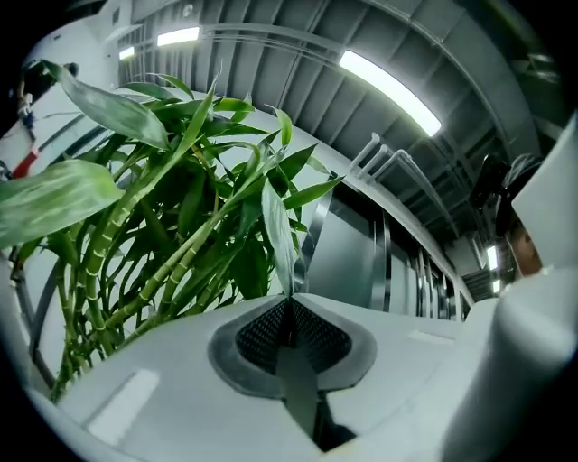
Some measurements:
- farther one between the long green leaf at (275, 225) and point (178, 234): Point (178, 234).
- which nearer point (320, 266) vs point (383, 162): Point (320, 266).
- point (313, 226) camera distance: 830 millimetres.
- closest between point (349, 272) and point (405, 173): Point (349, 272).
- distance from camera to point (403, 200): 1741 millimetres.
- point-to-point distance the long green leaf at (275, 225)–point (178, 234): 160 millimetres.
